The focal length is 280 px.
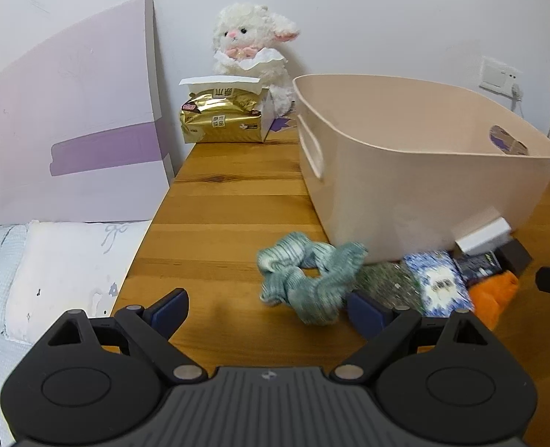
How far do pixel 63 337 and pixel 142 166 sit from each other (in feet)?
1.906

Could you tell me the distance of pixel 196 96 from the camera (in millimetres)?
402

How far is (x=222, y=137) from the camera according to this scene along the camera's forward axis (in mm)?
411

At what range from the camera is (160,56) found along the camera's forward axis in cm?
50.5

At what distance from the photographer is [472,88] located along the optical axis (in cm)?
51.2

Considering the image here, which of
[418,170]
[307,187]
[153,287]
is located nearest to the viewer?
[418,170]

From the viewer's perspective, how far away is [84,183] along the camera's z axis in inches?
23.46

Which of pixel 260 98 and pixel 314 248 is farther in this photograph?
pixel 260 98

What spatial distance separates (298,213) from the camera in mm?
287

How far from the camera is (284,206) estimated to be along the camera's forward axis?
0.297 metres

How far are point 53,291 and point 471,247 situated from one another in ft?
2.748

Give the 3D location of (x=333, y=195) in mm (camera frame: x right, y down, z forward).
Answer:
(43, -20, 198)

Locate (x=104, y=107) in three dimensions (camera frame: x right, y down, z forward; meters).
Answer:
(-0.381, -0.262, 0.490)

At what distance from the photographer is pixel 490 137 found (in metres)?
0.292

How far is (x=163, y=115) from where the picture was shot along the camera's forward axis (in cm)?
59.3

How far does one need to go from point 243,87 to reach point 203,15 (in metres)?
0.268

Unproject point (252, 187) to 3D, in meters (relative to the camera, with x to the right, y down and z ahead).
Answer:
(-0.026, -0.042, 0.325)

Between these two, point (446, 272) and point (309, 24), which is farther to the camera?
point (309, 24)

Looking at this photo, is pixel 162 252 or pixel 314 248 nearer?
pixel 314 248

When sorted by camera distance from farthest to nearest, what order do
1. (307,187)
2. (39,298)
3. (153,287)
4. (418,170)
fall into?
(39,298) > (307,187) > (153,287) > (418,170)

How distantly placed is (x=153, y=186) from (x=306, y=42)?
47.8 centimetres

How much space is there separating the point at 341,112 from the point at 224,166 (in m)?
0.170

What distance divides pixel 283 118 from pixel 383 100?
0.214 meters
